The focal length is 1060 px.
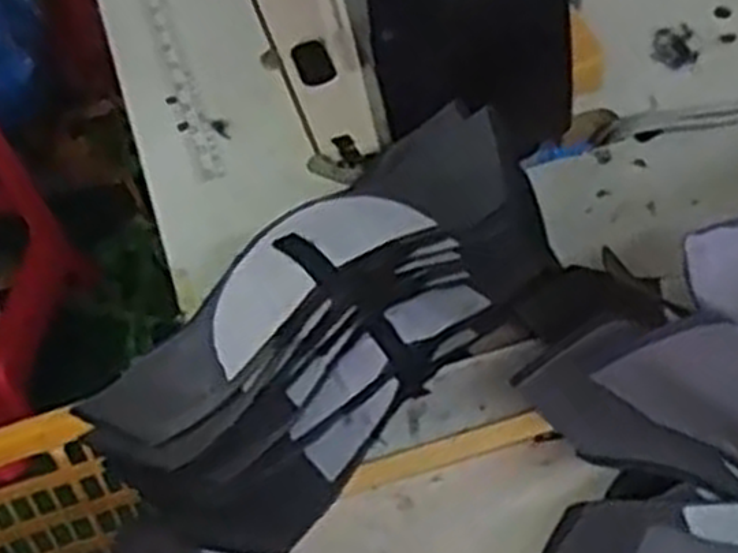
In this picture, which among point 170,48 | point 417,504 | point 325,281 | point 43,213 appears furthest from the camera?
point 43,213

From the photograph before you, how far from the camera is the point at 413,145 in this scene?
697 mm

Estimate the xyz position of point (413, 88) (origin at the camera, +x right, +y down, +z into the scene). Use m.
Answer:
(0.029, -0.123, 0.689)

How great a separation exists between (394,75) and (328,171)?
148 mm

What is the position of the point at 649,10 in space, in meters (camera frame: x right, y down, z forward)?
(0.225, -0.215, 0.865)

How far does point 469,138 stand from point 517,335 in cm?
13.4

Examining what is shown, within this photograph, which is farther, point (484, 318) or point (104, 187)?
point (104, 187)

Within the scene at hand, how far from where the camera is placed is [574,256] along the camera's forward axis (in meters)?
0.738

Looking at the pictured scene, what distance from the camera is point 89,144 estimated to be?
6.144 ft

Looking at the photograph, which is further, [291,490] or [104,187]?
[104,187]

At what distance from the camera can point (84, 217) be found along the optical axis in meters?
1.797

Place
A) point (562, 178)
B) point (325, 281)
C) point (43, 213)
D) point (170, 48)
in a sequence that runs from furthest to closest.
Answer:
point (43, 213) > point (170, 48) > point (562, 178) > point (325, 281)

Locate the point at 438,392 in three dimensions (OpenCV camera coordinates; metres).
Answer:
(0.043, 0.074, 0.675)

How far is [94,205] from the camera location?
1815 mm

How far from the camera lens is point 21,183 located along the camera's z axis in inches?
66.48

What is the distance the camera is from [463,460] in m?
0.689

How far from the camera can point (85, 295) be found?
171.4 centimetres

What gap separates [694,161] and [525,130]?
0.127m

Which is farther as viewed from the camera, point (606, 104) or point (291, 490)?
point (606, 104)

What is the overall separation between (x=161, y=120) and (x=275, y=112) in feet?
0.302

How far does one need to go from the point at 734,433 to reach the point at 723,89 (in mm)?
381

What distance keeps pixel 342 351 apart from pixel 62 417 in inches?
16.26

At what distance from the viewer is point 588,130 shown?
2.672ft
